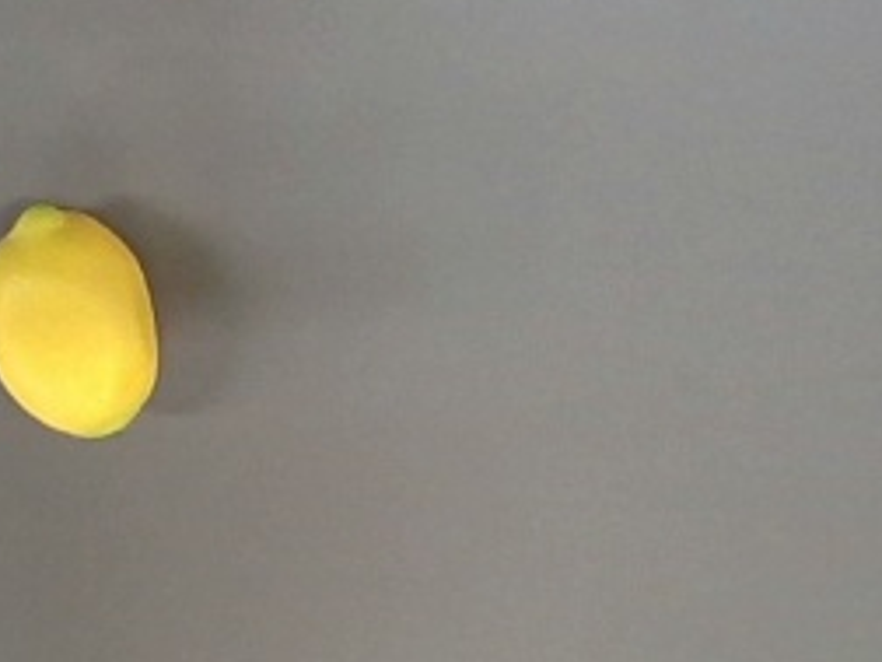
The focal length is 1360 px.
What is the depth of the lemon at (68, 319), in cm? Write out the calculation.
Physical size ≈ 8.4 cm
Opposite edges: (68, 208), (68, 432)
Size in pixels = 432 − 208 = 224 px
Depth = focal length × physical size / size in pixels = 1360 × 8.4 / 224 = 51.0 cm
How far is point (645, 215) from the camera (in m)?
0.530
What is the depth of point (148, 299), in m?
0.515
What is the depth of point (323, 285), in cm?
54.1
